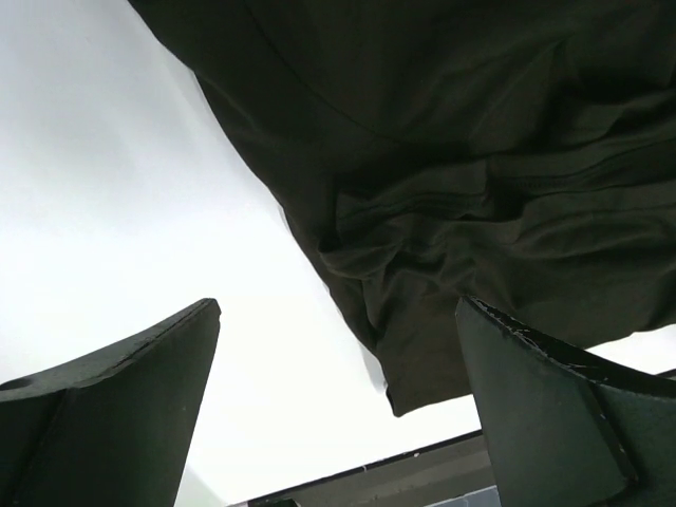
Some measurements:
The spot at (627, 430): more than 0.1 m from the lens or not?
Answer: No.
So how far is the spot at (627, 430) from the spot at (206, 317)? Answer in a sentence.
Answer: They're about 0.114 m apart.
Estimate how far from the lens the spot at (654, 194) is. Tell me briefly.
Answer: Roughly 0.204 m from the viewpoint.
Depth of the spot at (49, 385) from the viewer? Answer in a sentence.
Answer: Its depth is about 0.072 m.
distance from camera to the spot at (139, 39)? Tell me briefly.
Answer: 0.160 m.
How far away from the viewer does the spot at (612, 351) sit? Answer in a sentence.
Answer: That's 0.354 m.
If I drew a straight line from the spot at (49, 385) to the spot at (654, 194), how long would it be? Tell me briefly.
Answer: Around 0.252 m.
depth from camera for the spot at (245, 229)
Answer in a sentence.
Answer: I'd say 0.220 m.
